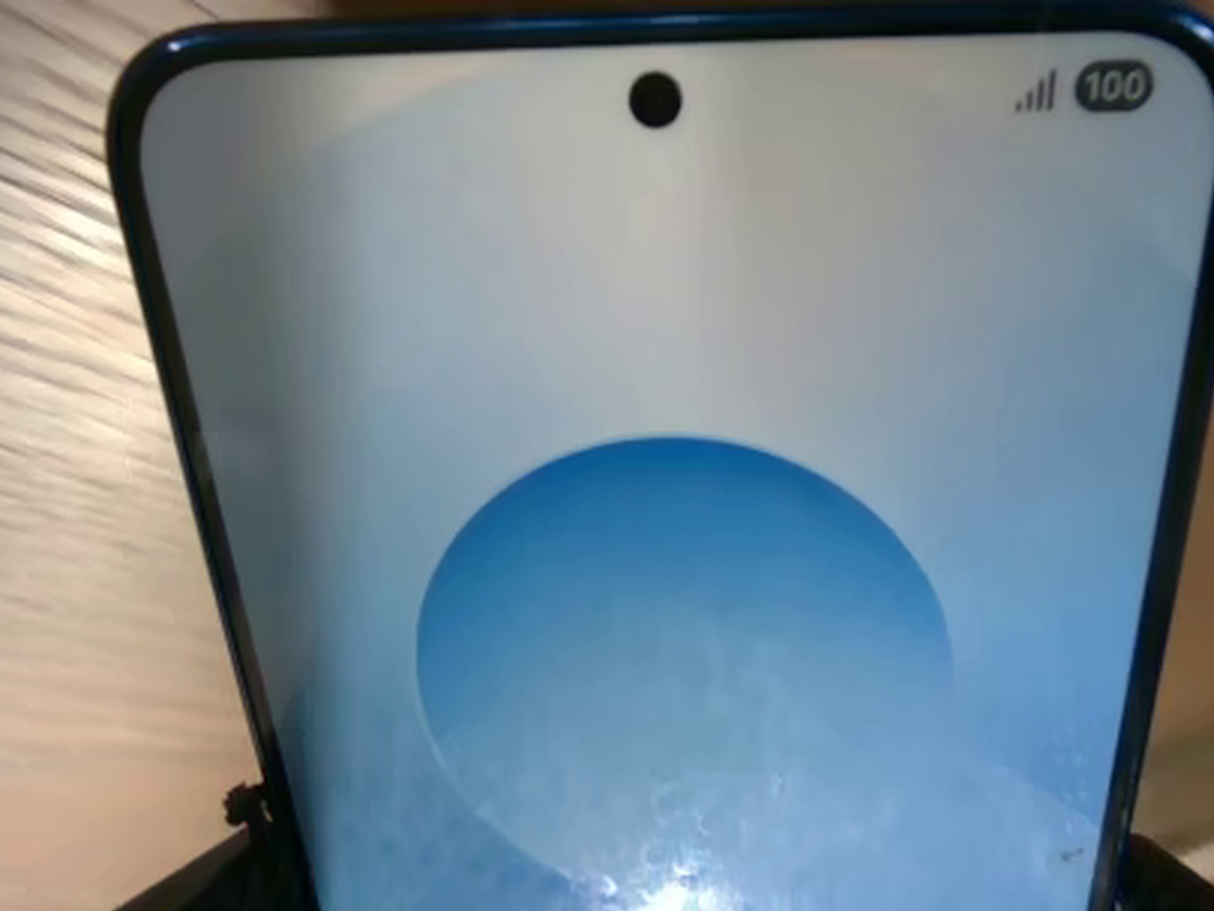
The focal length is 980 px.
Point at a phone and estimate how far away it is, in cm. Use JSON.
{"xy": [687, 316], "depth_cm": 6.8}
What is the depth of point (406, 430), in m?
0.07
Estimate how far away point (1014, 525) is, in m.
0.07
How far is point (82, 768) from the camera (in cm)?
18.5
